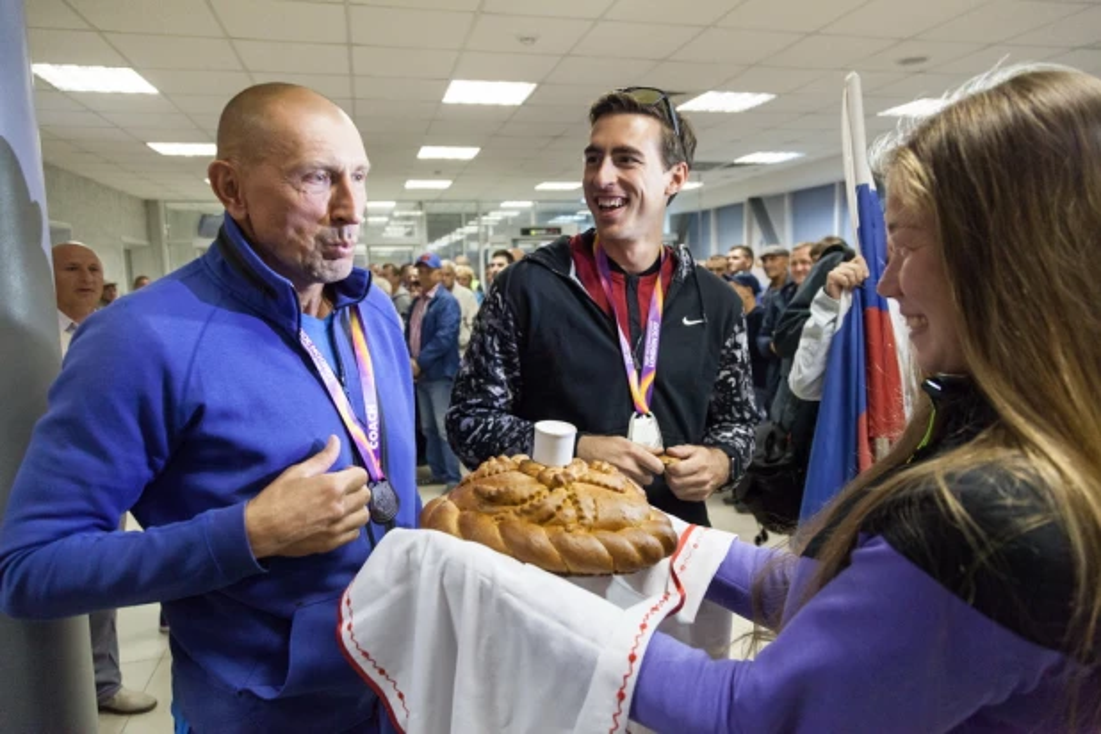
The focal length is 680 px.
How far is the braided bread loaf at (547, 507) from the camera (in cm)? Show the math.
Edge pixels: (420, 517), (675, 531)
Actual span: about 33.9 cm
Span in pixels = sqrt((675 - 420)^2 + (531 - 517)^2) = 255 px
Depth = focal length * actual span / span in pixels = 680 * 33.9 / 255 = 90.4 cm
